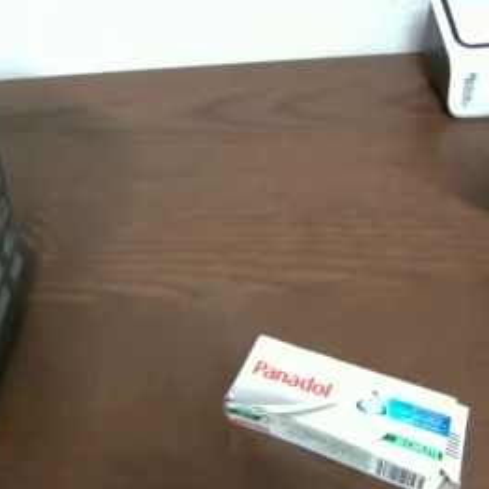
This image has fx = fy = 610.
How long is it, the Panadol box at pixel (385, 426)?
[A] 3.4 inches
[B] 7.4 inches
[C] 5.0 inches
[C]

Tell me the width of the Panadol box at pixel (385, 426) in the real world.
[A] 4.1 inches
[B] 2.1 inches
[B]

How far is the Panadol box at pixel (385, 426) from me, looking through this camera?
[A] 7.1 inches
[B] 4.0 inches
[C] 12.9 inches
[C]

